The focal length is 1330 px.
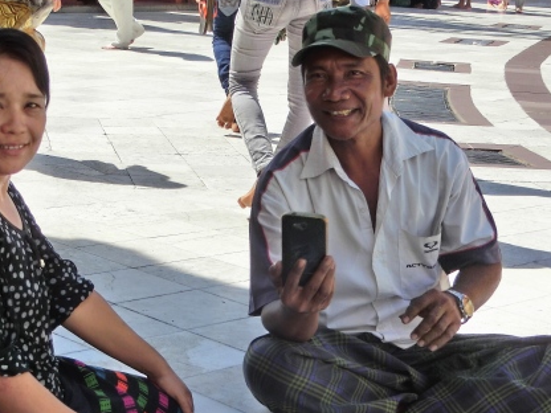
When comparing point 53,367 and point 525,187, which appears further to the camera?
point 525,187

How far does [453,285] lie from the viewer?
3.63 metres

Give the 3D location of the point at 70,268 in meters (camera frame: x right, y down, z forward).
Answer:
(-0.49, 0.15, 3.16)

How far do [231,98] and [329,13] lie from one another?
10.4 ft

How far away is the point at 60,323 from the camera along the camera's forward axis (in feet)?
10.2

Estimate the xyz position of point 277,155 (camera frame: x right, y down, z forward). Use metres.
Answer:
(0.00, -0.14, 3.59)

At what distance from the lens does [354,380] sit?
3.47 meters

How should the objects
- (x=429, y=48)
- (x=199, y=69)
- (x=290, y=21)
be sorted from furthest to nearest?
(x=429, y=48) → (x=199, y=69) → (x=290, y=21)

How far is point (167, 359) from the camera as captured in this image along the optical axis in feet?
13.8

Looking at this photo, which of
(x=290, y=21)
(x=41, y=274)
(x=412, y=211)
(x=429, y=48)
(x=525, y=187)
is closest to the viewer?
(x=41, y=274)

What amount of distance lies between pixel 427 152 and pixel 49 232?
2.74m

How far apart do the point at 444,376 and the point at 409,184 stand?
53cm

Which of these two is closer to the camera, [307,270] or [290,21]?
[307,270]

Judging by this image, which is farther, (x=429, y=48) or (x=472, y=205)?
(x=429, y=48)

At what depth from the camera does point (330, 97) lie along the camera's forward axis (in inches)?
134

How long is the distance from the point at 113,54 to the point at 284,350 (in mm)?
9925

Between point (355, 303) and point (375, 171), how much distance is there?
36cm

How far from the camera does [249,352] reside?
11.7 ft

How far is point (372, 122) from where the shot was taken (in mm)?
3480

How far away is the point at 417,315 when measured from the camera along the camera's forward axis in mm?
3374

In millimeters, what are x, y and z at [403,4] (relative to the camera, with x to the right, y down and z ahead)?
(2172, -3441, 22984)

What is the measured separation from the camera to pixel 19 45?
2.78 metres

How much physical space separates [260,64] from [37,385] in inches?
153
